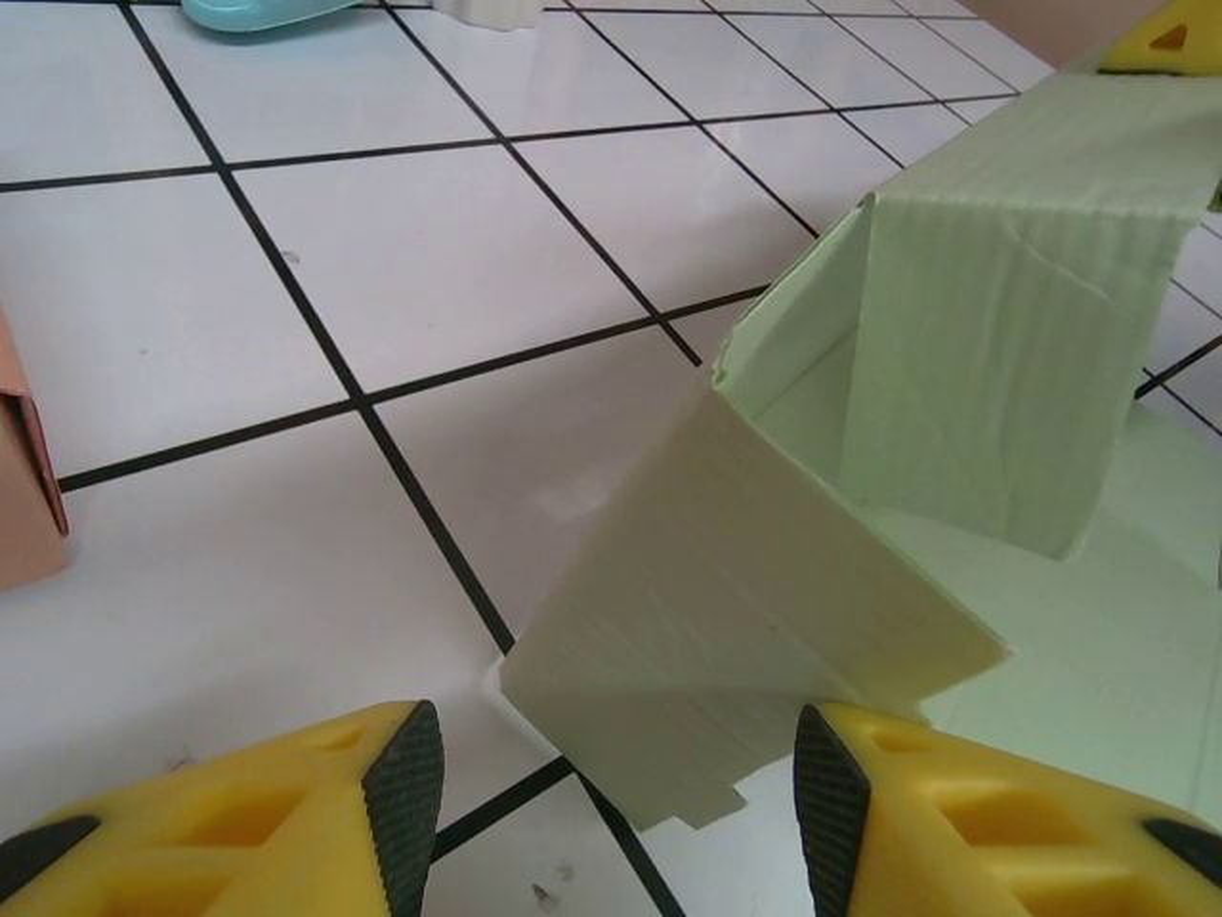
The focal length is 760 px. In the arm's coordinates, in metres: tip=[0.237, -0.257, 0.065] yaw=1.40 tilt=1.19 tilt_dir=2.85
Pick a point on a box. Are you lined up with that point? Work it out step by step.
Box: pixel (31, 507)
Going straight down, the gripper lands at: (521, 853)
Error right in the image: about -0.094 m
Error up in the image: about 0.043 m
Image right, in the arm's axes = (cos(yaw), sin(yaw)) = (cos(1.40), sin(1.40)) = (0.170, 0.985)
Image up, in the arm's axes = (-sin(yaw), cos(yaw)) = (-0.985, 0.170)
Move = error right * image right + error up * image up = -0.094 * (0.170, 0.985) + 0.043 * (-0.985, 0.170) = (-0.058, -0.085) m
Target = tip + move = (0.237, -0.257) + (-0.058, -0.085) = (0.179, -0.342) m
Distance to move = sqrt((-0.058)^2 + (-0.085)^2) = 0.103 m
Lined up (within 0.02 m)? 0.103 >= 0.02, so no
